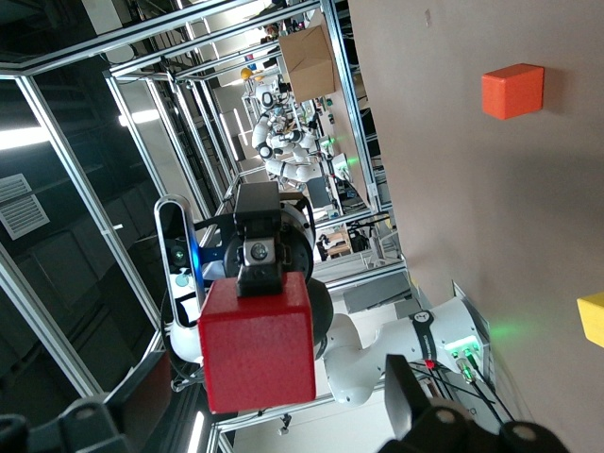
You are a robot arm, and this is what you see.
To grasp the red block seen at (x=257, y=339), what opening width is needed (millimetres)? A rough figure will do. Reply in plain English.
The red block seen at (x=257, y=339): about 56 millimetres.
what is distance of the orange block seen at (x=512, y=89) to the camera
[millimetres] A rough figure will do. Reply in plain English.
The camera is 431 millimetres from the orange block seen at (x=512, y=89).
